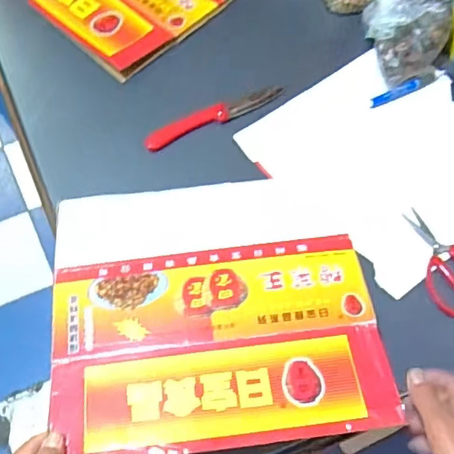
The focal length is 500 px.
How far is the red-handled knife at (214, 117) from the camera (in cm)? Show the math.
Edge pixels: (143, 145), (282, 87)
Real size parallel to the image plane ≈ 20.2 cm
Size in pixels = √((282 − 143)² + (145 − 87)²) = 151 px
Depth = focal length × real size / size in pixels = 500 × 20.2 / 151 = 66.9 cm
